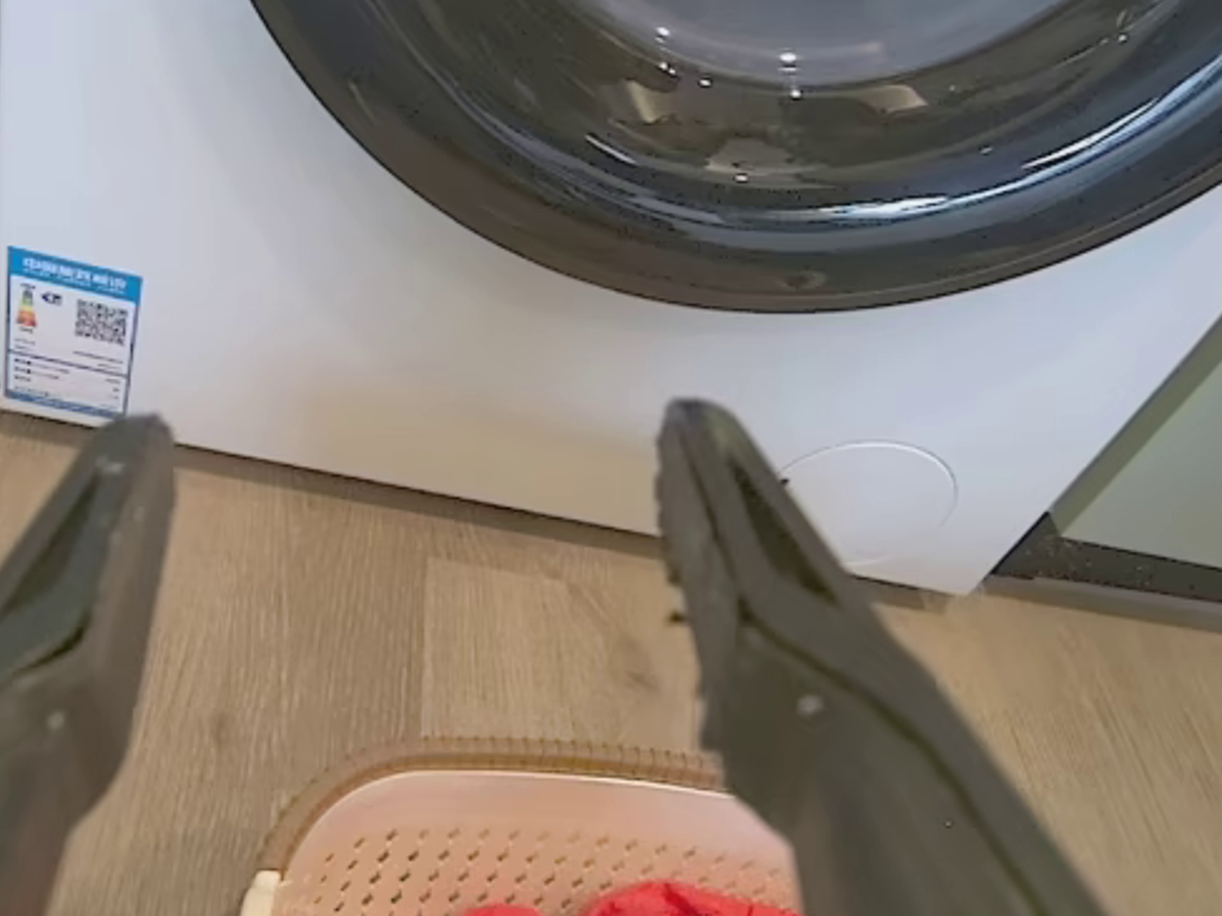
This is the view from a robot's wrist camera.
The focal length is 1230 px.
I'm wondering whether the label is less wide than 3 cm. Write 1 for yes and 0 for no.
0
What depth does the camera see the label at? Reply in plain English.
The photo places the label at a depth of 62.5 cm.
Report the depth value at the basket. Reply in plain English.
Seen from the camera, the basket lies at a depth of 48.3 cm.
